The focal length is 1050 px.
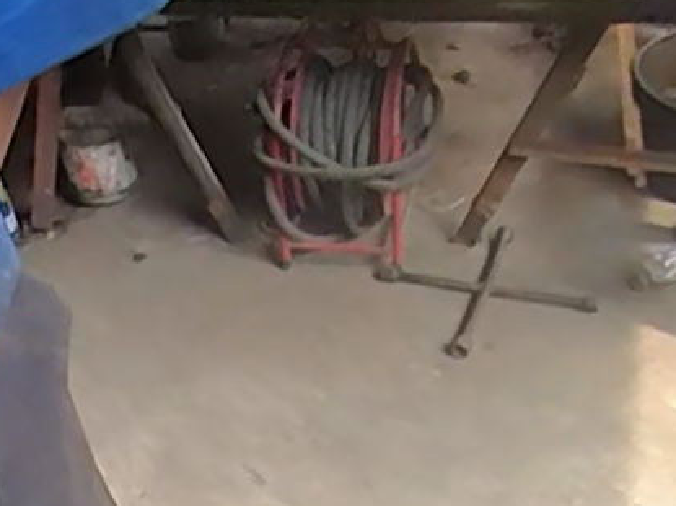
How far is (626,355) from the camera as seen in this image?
1611 millimetres

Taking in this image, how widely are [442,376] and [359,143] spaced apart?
15.88 inches

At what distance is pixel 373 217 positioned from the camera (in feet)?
5.974

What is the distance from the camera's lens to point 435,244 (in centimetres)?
188.2

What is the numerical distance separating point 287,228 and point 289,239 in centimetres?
2.0

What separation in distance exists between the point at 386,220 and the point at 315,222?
12.7 centimetres

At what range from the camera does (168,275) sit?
5.984 feet

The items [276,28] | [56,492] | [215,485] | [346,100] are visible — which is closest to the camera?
[56,492]

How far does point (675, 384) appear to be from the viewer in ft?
5.014

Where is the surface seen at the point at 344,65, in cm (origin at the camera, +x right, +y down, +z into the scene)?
(1.0, -32.0, 180.4)

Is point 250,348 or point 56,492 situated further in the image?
point 250,348

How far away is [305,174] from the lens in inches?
68.58

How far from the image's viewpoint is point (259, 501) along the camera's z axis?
55.08 inches

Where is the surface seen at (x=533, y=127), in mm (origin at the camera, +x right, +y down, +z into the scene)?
(315, -203, 1725)

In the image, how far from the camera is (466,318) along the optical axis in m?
1.676

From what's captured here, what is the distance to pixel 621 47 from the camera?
2.049 metres

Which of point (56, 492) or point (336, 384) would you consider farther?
point (336, 384)

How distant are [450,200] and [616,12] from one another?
1.994 feet

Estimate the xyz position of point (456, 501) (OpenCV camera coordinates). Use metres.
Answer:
(0.155, 0.327, 1.384)

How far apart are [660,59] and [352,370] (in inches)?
34.84

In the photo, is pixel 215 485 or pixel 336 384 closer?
pixel 215 485

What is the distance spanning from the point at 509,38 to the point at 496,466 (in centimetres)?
129.7

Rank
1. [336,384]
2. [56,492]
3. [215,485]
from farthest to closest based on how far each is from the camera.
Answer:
[336,384]
[215,485]
[56,492]
